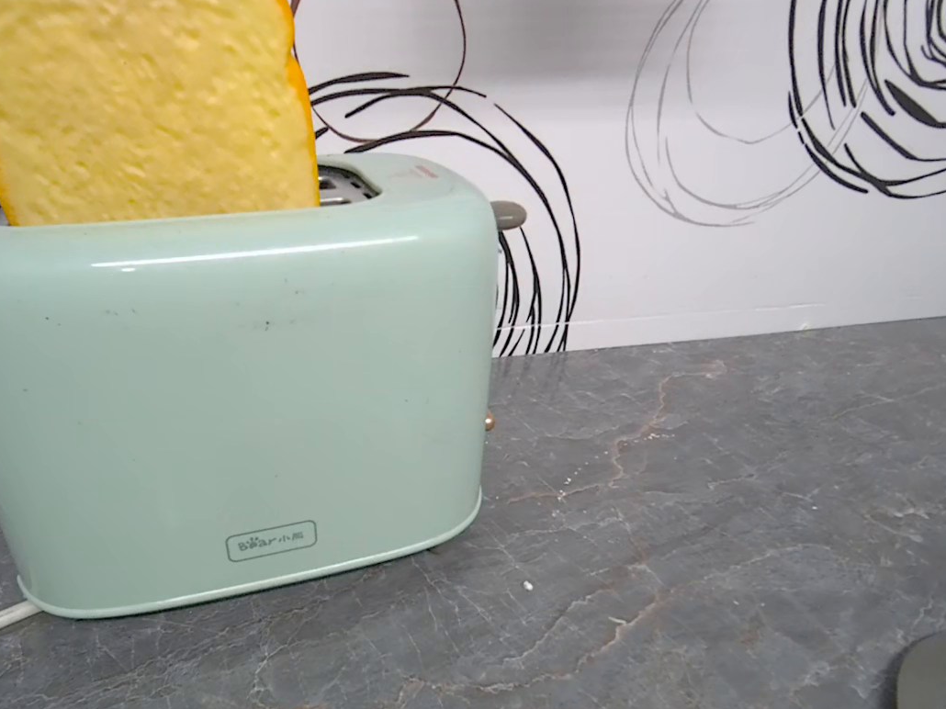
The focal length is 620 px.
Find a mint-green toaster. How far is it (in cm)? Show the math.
Pixel: (218, 385)
Edge pixels: (201, 217), (233, 593)
Span in the image = sqrt((233 - 201)^2 + (593 - 217)^2) = 377 px
True span: about 14.6 cm
Distance from the camera = focal length * true span / span in the image = 620 * 14.6 / 377 = 24.0 cm
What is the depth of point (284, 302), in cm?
21.9
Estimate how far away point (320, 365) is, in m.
0.23
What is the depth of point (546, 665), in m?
0.27
